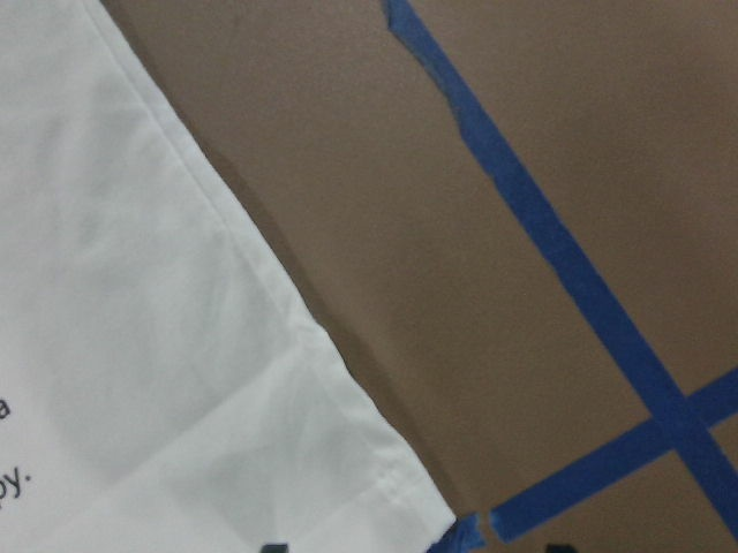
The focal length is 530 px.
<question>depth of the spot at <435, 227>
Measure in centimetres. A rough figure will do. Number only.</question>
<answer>16</answer>
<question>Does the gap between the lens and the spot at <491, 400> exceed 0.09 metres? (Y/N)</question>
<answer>Y</answer>
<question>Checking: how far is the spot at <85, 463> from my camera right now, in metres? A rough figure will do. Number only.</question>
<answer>0.18</answer>
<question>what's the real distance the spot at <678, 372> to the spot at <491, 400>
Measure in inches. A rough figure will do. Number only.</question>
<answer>2</answer>
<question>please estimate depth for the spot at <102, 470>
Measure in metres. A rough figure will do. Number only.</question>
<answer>0.17</answer>
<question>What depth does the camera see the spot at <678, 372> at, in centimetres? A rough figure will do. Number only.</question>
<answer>15</answer>
